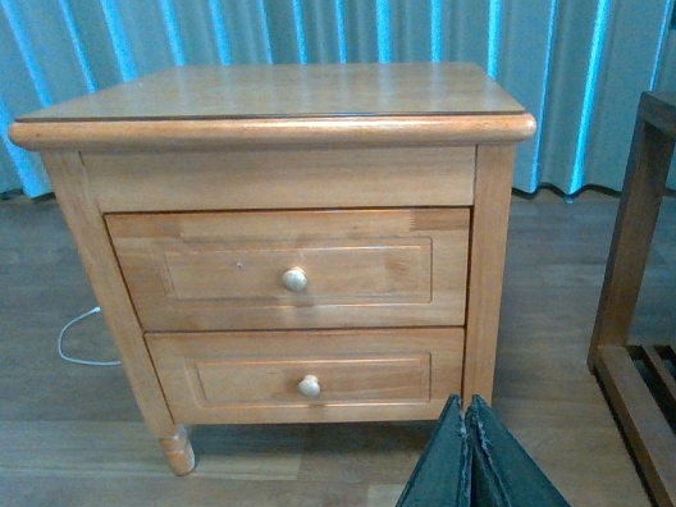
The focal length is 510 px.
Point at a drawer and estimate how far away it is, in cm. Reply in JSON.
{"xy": [202, 272], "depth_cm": 54.5}
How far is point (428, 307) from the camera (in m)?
0.577
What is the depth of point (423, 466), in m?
0.077
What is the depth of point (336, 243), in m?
0.532
